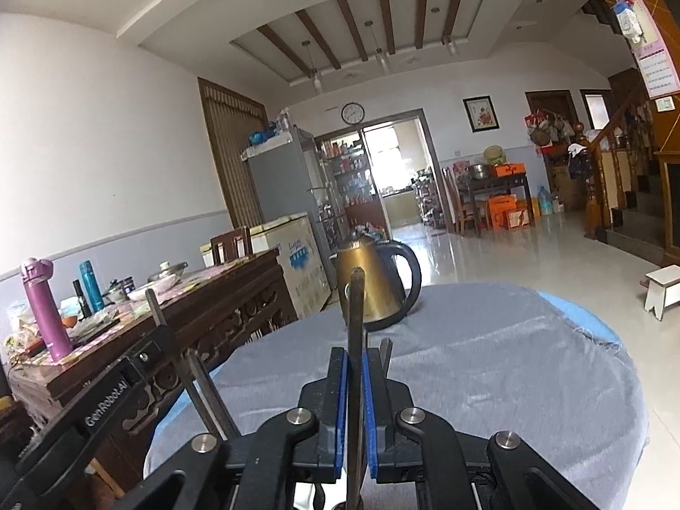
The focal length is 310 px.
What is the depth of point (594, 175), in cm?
224.1
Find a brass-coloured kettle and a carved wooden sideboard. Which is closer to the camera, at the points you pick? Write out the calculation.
Brass-coloured kettle: at (388, 302), depth ≈ 69.4 cm
Carved wooden sideboard: at (244, 302), depth ≈ 92.8 cm
Depths: 69.4 < 92.8
Answer: brass-coloured kettle
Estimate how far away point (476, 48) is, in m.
3.360
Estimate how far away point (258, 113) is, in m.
3.623
